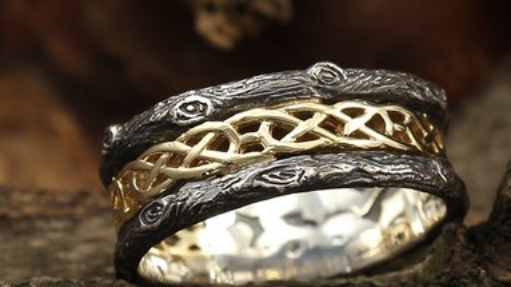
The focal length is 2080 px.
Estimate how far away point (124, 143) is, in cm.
13.0
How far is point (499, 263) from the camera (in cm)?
12.6
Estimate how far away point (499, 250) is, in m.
0.13
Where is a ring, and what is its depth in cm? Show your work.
Position in the image: (282, 178)
Edges: (111, 202), (444, 151)
Apparent size = √((444 - 111)² + (202 - 151)²) = 337 px
Actual size ≈ 2.1 cm
Depth = focal length · actual size / apparent size = 2080 · 2.1 / 337 = 13.0 cm
